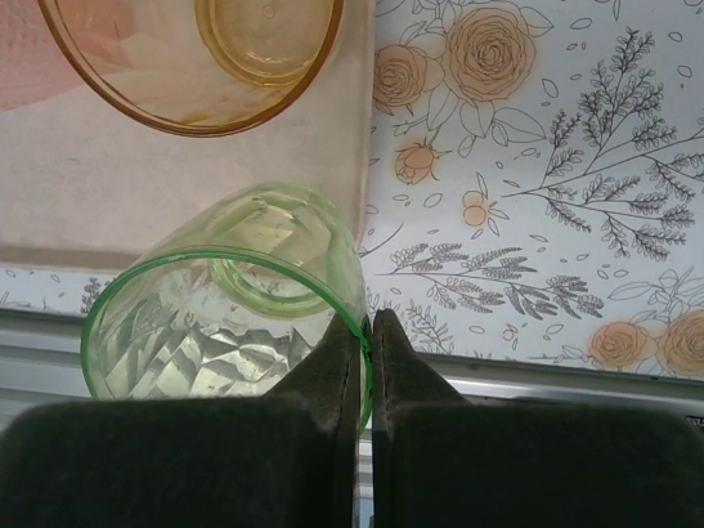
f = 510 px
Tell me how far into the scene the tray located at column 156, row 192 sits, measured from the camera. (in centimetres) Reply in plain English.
From the look of it, the tray located at column 156, row 192 is 25.0 cm from the camera.
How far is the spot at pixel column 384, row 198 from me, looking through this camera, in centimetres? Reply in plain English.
The distance from the camera to the spot at pixel column 384, row 198 is 24.2 cm.
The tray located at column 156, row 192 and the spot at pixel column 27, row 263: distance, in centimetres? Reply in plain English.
A string stretched from the tray located at column 156, row 192 to the spot at pixel column 27, row 263 would measure 8.5 cm.
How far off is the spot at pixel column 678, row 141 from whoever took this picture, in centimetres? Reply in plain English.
Seen from the camera, the spot at pixel column 678, row 141 lies at a depth of 21.8 cm.
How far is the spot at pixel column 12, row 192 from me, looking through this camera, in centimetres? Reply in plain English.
The z-distance from the camera to the spot at pixel column 12, row 192 is 25.8 cm.
